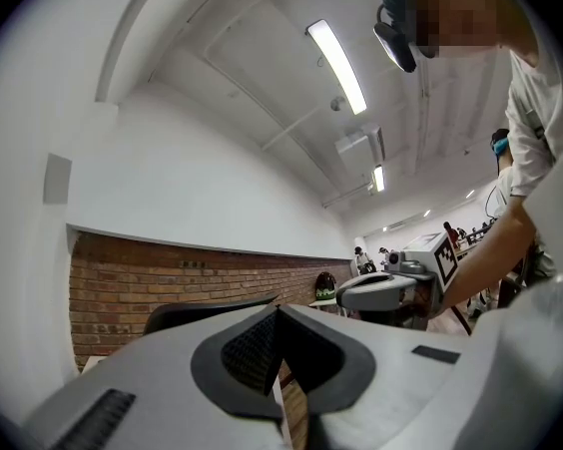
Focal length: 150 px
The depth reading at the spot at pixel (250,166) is 6.5 feet.
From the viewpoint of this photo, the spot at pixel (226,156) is 5.4 feet away.
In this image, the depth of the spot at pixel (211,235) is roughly 3.8 feet.
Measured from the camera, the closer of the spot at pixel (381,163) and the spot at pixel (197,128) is the spot at pixel (197,128).
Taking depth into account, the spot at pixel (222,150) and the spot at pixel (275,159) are 4.2 feet apart.
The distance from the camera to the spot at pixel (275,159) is 8.9 feet.
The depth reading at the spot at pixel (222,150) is 5.3 feet.
